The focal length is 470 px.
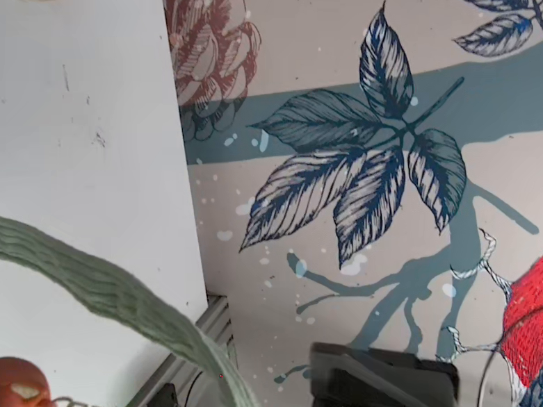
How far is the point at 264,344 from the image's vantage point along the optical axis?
0.806 m

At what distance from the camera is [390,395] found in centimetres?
20.5

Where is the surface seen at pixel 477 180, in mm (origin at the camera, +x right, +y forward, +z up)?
(262, 648, 23)

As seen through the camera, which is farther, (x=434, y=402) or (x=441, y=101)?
(x=441, y=101)

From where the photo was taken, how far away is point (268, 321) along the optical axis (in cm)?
79.5

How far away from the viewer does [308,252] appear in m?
0.742

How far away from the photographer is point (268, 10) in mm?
670

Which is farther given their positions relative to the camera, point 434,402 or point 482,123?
point 482,123

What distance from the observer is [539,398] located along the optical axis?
69.4 centimetres

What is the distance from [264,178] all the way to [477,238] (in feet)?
1.003

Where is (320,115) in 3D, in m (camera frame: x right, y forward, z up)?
(0.064, 0.685, 0.110)

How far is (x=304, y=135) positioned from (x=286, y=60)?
98mm

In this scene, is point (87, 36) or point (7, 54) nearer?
point (7, 54)

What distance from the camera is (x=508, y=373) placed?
69.8 cm

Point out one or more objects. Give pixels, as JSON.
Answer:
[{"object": "pinched strap", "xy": [67, 262]}]

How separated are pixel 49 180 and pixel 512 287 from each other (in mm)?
600

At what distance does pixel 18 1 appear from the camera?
0.393 m

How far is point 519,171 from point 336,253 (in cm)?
25.3
